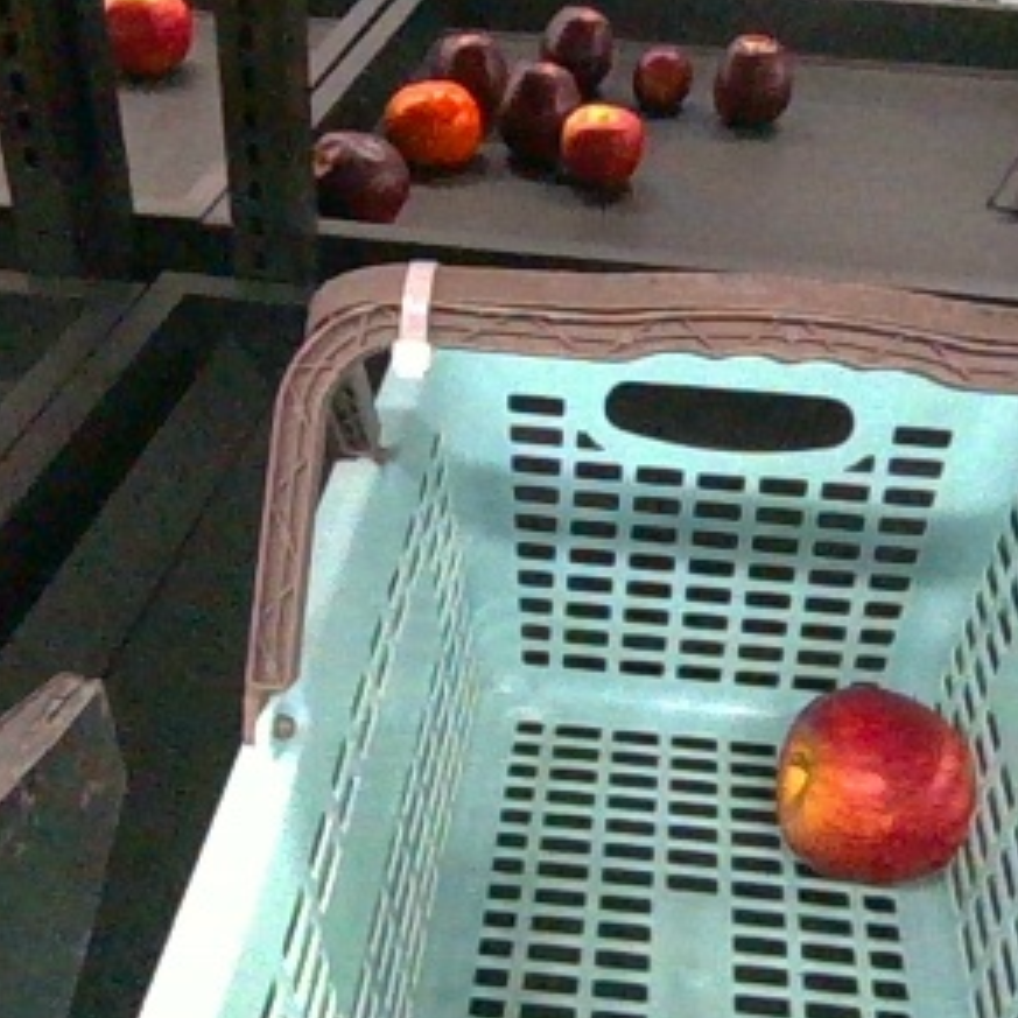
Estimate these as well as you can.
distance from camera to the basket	66 centimeters.
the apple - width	8 centimeters.
